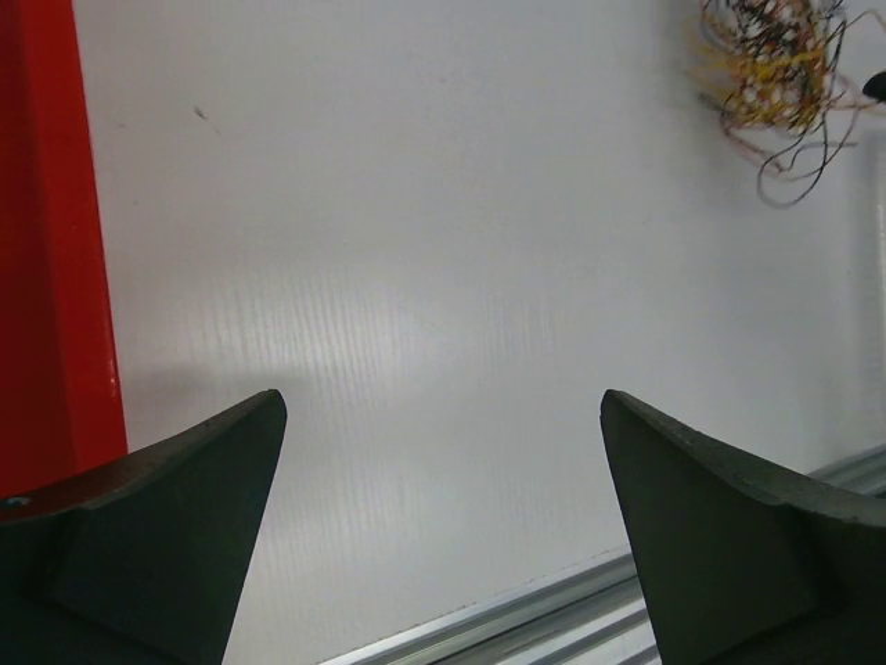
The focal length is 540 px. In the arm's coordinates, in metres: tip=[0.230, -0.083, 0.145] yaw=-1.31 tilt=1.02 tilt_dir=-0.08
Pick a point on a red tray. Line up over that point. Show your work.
Red tray: at (50, 146)
Spot straight below the gripper: (288, 390)
Offset right in the image ≈ -0.091 m
Offset up in the image ≈ 0.077 m
Image right, in the arm's axes = (cos(yaw), sin(yaw)) = (cos(-1.31), sin(-1.31)) = (0.258, -0.966)
Image up, in the arm's axes = (-sin(yaw), cos(yaw)) = (0.966, 0.258)
Move = offset right × image right + offset up × image up = -0.091 × (0.258, -0.966) + 0.077 × (0.966, 0.258) = (0.051, 0.108) m
Goal = tip + move = (0.230, -0.083) + (0.051, 0.108) = (0.281, 0.025) m
Distance to move = √(0.051² + 0.108²) = 0.119 m
Lined up already (within 0.02 m)? 0.119 ≥ 0.02, so no
